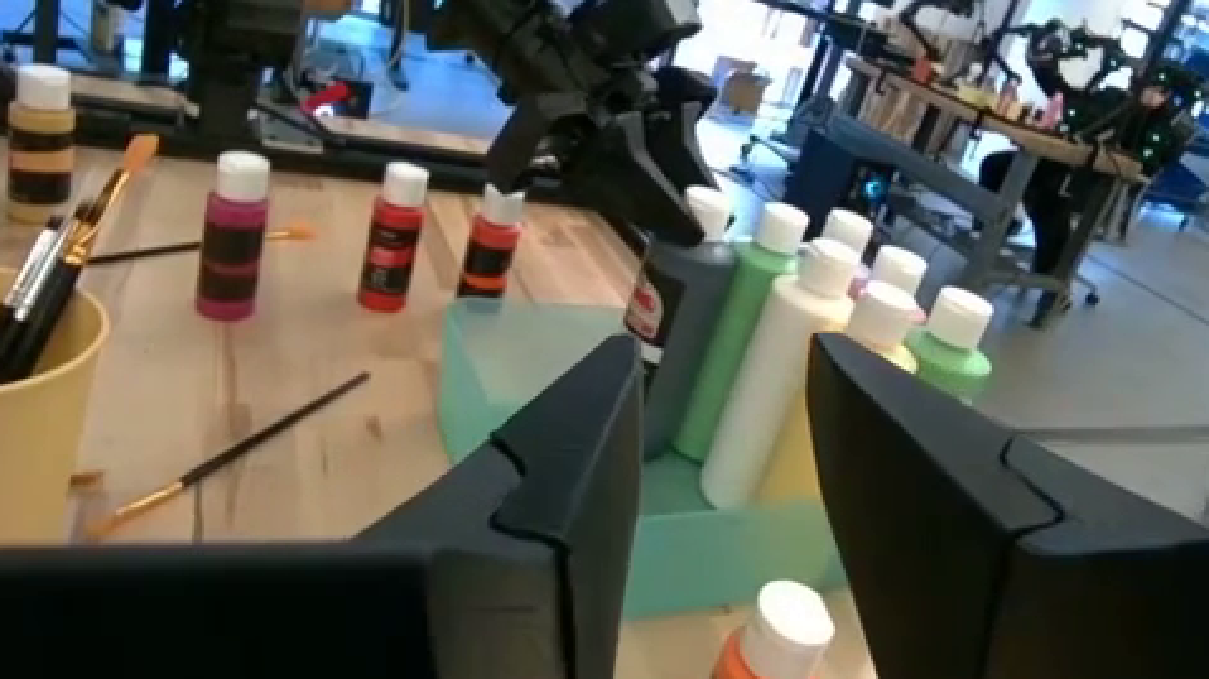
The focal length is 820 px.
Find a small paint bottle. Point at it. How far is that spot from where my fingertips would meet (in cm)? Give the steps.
Where the fingertips would meet: pixel (743, 373), depth ≈ 10.9 cm
Small paint bottle: pixel (241, 200), depth ≈ 46.9 cm
Forward = object depth - fingertip depth = 46.9 - 10.9 = 36.0 cm
Right of the fingertips ≈ -25.4 cm
Down from the fingertips ≈ -3.7 cm
Distance = √(forward² + right² + down²) = √(36.0² + (-25.4)² + (-3.7)²) = 44.2 cm
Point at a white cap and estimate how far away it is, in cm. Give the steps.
Location: (788, 632)
Edge pixels: (752, 619), (825, 655)
Size in the image = √((825 - 752)² + (655 - 619)²) = 81 px
Actual size ≈ 2.5 cm
Depth = focal length · actual size / size in the image = 820 · 2.5 / 81 = 25.3 cm
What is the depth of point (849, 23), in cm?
361.4
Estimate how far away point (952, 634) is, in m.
0.069
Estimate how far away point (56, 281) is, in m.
0.297
